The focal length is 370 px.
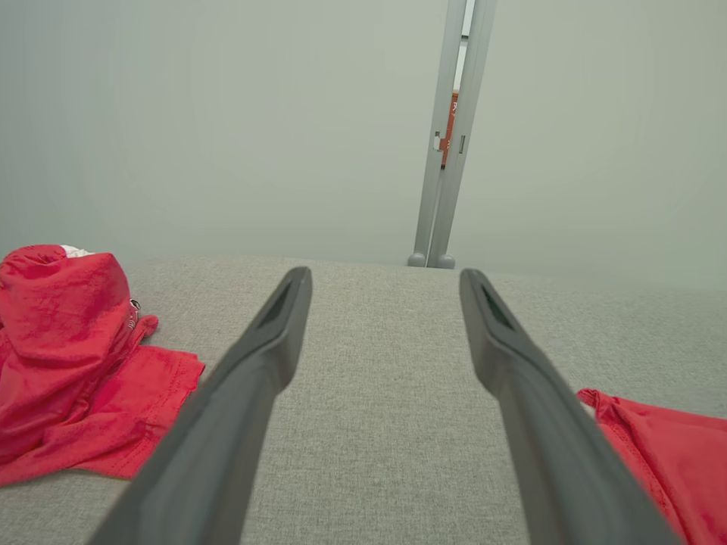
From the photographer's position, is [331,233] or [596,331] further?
[331,233]

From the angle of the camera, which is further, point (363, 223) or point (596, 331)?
point (363, 223)

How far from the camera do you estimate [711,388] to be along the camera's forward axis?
313 millimetres

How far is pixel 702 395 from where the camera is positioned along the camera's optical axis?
0.30m

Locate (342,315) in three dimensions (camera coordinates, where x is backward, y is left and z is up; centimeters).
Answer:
(-37.3, 2.1, -4.2)

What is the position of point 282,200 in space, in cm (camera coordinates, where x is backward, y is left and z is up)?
(-77.0, 16.9, 15.1)

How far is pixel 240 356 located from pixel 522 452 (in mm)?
56

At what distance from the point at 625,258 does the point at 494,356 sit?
3.169 feet

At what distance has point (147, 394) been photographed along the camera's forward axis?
252mm

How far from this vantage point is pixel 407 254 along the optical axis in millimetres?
837

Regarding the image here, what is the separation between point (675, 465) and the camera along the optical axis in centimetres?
20.4

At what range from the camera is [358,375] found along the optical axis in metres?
0.30

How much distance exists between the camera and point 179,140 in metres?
0.71

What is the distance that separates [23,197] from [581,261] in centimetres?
121.5

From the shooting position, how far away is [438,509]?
0.718 feet

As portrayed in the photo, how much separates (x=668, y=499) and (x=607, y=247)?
2.559 feet

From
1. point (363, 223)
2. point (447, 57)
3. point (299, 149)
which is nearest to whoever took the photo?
point (447, 57)

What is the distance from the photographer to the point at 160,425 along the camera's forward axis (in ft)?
0.78

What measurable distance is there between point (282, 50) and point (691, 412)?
2.413 feet

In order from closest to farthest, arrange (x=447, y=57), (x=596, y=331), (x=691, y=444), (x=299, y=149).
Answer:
(x=691, y=444)
(x=596, y=331)
(x=447, y=57)
(x=299, y=149)

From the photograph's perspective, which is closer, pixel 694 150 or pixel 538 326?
pixel 538 326

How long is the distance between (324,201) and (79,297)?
1.809 feet

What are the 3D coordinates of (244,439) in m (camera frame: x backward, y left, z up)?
(-0.066, 0.021, -0.029)
